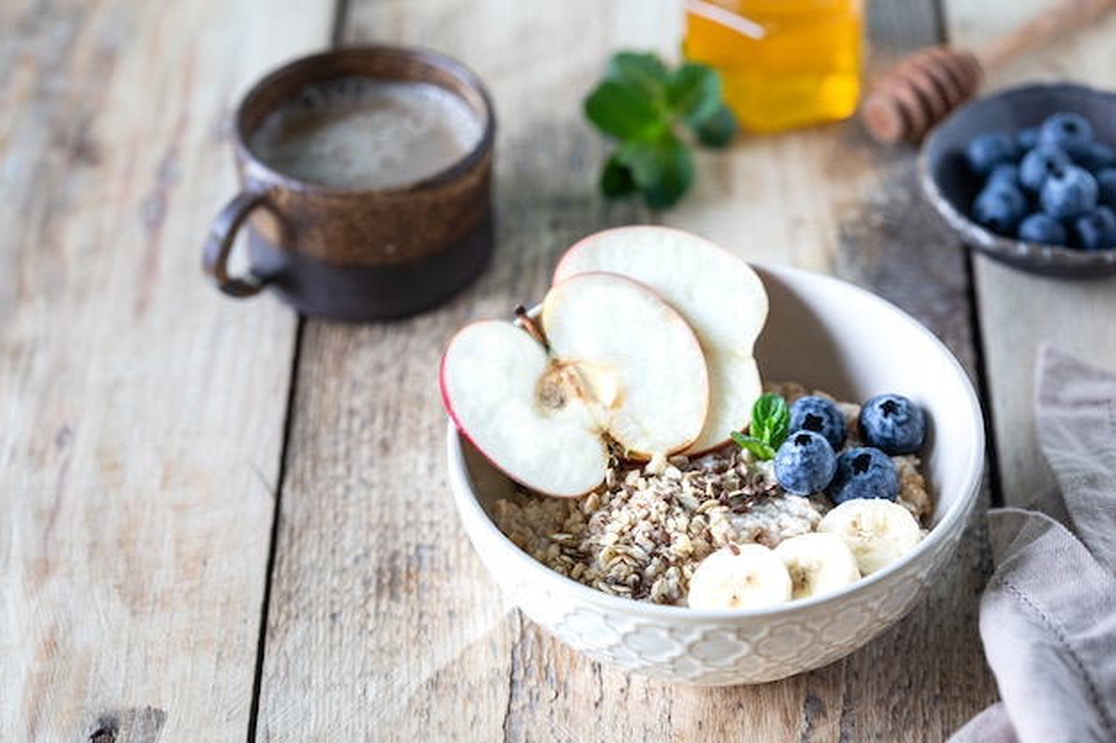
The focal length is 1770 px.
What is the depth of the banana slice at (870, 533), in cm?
46.0
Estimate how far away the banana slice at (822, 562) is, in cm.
44.6
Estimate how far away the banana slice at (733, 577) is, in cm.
44.6
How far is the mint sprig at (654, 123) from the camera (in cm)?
65.0
